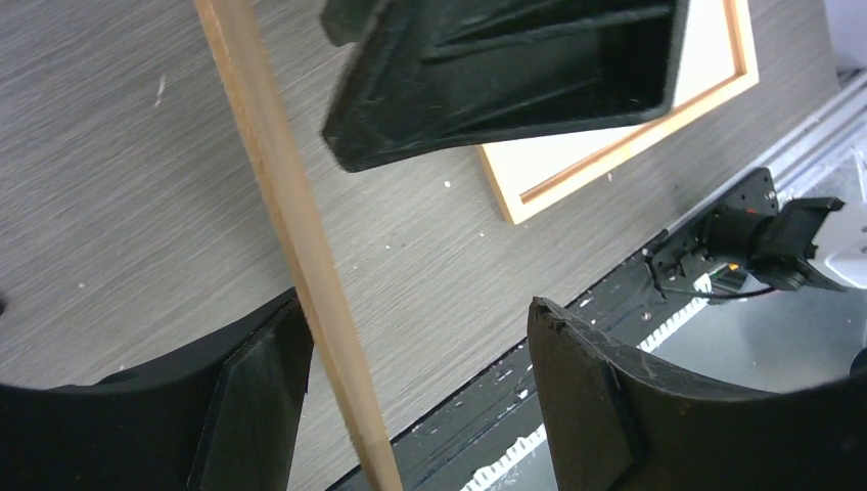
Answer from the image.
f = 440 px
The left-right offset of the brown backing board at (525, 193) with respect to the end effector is four inches to the right.
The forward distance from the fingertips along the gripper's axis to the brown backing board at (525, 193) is nine inches.
